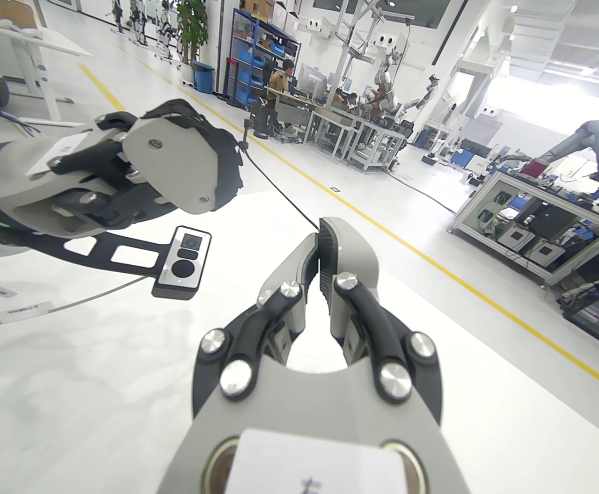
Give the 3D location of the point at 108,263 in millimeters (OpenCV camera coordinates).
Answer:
(-183, 28, 183)

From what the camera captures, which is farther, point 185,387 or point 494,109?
point 494,109

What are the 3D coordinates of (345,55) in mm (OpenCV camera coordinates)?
(498, -3162, 3755)

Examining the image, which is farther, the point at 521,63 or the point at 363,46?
the point at 521,63

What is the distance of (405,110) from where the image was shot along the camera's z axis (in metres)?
3.922

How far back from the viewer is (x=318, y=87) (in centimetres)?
398.2

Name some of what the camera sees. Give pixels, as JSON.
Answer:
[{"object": "strap", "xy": [281, 192]}]

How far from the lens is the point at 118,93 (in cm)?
282.8

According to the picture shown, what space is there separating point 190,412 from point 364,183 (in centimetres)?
347.7

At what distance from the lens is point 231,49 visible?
4.258 metres

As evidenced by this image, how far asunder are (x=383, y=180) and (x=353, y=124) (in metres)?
1.186

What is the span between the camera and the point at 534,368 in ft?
4.800

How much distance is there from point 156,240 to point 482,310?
233.6 cm

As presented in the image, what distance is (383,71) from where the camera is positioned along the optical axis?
315.3 centimetres

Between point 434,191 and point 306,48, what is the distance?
174.38 inches

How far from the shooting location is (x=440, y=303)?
1687 mm

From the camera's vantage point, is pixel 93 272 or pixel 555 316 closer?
pixel 93 272

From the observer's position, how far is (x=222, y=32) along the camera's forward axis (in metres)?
4.048
